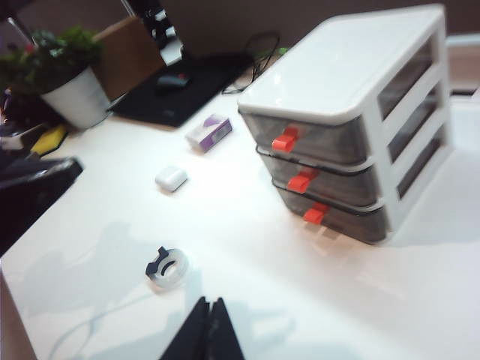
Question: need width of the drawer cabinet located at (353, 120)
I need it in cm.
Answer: About 20.7 centimetres.

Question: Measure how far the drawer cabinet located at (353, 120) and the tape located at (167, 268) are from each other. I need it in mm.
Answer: About 292 millimetres.

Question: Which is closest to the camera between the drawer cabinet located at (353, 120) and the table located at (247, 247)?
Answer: That would be the drawer cabinet.

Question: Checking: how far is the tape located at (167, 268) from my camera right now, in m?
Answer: Somewhere near 0.426 metres.

